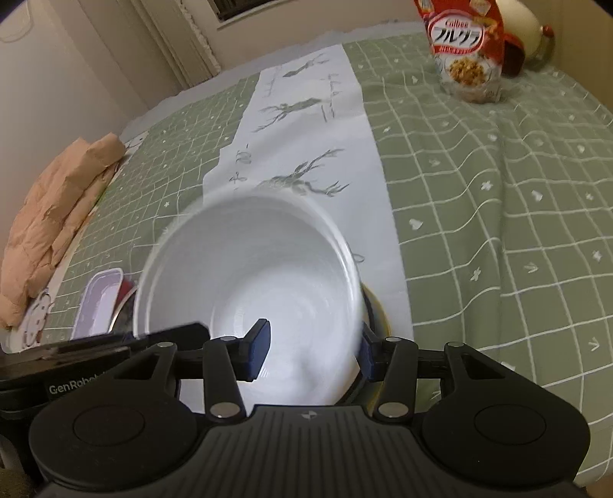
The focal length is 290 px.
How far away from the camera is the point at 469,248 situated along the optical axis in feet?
0.82

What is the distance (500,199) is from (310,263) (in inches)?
9.04

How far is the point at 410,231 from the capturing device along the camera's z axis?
301 millimetres

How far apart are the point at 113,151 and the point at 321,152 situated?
86.4 centimetres

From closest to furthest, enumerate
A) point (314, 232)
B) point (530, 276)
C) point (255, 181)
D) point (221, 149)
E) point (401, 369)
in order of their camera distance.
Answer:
point (401, 369) → point (314, 232) → point (530, 276) → point (255, 181) → point (221, 149)

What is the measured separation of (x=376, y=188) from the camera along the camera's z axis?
351 mm

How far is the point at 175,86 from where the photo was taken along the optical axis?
1876 mm

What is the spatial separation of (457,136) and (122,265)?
0.62 meters

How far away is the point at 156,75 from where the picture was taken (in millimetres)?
1668

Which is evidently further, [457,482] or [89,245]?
[89,245]

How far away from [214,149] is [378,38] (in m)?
0.68

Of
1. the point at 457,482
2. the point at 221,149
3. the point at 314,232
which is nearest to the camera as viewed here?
the point at 457,482

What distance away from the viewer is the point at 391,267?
0.28 metres

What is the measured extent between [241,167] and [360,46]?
0.62 metres

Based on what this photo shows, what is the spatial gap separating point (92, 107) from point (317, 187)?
1734mm

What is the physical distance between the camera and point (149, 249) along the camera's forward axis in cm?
45.2

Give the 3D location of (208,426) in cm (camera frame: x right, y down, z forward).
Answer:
(-2.1, 3.5, 5.0)

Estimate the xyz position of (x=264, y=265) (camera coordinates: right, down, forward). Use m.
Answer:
(-0.027, 0.004, 0.163)

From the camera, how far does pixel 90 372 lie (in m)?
0.10

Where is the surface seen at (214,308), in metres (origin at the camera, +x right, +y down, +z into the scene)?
(-0.060, 0.031, 0.169)

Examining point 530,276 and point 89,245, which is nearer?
point 530,276

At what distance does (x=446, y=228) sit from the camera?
0.28m

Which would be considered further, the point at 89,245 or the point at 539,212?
the point at 89,245
